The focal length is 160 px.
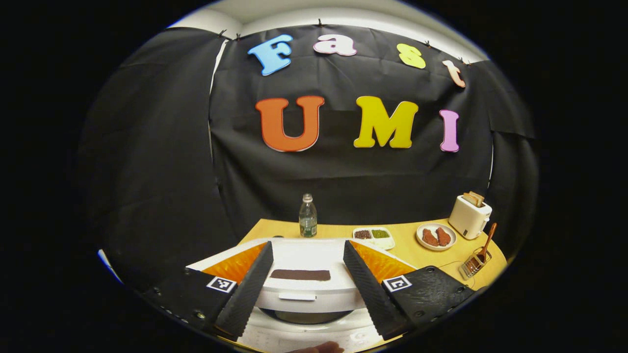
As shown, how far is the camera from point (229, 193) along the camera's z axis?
0.800 m

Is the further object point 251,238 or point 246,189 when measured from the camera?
point 246,189

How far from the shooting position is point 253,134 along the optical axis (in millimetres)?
719

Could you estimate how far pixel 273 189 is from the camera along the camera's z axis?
0.796 meters

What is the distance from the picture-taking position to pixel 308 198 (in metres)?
0.502

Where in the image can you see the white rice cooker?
(304, 289)

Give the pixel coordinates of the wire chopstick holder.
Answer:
[472,265]

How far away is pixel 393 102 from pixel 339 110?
29.5 cm

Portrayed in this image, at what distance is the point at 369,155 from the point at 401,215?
1.612 feet

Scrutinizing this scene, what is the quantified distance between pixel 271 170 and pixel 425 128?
2.955 feet

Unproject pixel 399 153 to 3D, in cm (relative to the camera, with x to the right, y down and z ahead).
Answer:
(46.3, -16.0, 74.1)

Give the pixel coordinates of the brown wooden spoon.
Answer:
(491,233)

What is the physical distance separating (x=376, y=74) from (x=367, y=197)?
768 millimetres

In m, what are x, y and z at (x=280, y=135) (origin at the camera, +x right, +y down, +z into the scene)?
(-0.158, -0.242, 0.724)

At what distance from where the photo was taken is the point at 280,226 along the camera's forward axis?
0.680 meters

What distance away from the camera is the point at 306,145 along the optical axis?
74.1cm

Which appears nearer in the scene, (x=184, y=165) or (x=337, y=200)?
(x=184, y=165)

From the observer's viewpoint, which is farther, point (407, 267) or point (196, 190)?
point (196, 190)

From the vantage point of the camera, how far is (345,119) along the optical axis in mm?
692

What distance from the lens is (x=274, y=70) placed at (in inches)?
24.01
